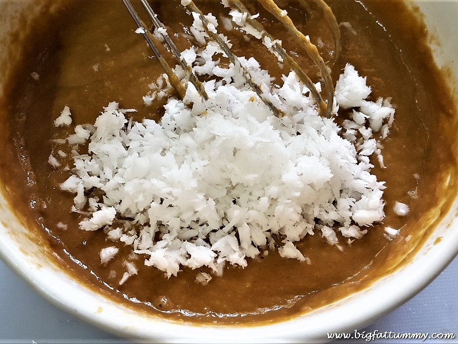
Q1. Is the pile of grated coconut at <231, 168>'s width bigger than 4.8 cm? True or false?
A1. true

